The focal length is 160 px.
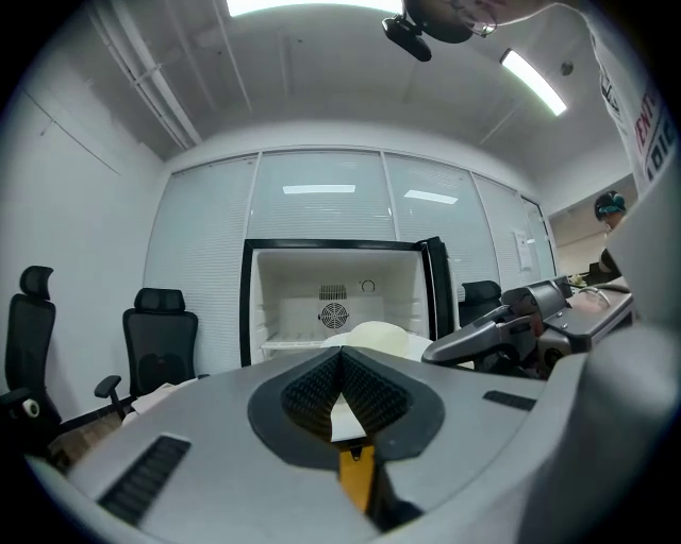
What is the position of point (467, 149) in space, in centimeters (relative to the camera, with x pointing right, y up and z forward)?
(162.9, 155.3, 144.0)

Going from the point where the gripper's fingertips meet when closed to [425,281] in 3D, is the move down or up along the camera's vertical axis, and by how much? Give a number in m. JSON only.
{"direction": "up", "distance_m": 0.028}

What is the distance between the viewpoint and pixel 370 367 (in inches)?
3.06

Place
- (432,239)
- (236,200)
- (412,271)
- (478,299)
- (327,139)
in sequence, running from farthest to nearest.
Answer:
(327,139) > (236,200) > (478,299) > (412,271) > (432,239)

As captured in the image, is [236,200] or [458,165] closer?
[236,200]

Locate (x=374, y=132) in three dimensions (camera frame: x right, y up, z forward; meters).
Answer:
(0.333, 1.383, 1.299)

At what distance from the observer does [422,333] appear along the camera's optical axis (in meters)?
0.33

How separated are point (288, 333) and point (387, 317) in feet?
1.02

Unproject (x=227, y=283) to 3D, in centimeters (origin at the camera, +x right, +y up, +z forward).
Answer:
(-74.5, -8.8, 92.4)

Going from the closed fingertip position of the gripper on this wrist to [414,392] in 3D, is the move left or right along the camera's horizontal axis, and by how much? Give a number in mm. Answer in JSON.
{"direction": "right", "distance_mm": 22}

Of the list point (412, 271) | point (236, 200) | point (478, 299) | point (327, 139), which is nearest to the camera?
point (412, 271)

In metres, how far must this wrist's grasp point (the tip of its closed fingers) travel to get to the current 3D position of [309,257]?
0.25

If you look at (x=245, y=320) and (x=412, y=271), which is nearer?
(x=245, y=320)

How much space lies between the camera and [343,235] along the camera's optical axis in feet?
3.48

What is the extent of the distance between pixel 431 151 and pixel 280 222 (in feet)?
5.50

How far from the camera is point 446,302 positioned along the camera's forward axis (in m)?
0.30

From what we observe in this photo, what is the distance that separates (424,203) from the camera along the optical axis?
1.18 m

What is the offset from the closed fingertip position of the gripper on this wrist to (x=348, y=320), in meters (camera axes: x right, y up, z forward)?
(0.016, -0.106, 0.380)

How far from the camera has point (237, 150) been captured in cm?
113.7

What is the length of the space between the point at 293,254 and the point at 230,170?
4.715 ft

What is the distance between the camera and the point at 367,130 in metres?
1.30

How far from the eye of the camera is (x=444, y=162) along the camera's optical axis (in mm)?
1308

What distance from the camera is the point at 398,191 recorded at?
116.9 centimetres

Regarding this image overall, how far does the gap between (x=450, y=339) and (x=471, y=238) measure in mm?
1510

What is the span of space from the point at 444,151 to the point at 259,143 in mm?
1921

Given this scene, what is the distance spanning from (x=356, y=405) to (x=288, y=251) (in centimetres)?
27.3

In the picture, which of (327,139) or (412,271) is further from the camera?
(327,139)
